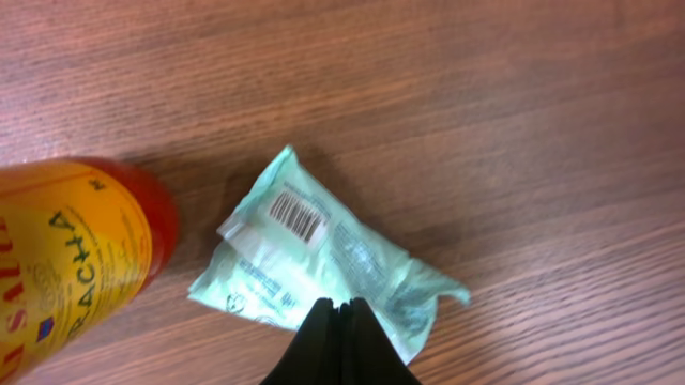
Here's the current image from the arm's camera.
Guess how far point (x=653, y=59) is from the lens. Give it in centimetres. 20.6 cm
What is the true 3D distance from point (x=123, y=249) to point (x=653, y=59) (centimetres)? 29.0 cm
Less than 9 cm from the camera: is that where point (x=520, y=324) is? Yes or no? no
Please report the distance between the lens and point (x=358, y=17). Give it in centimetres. 17.6 cm
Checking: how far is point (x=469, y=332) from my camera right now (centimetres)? 20.7 cm
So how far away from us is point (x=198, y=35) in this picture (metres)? 0.165 m
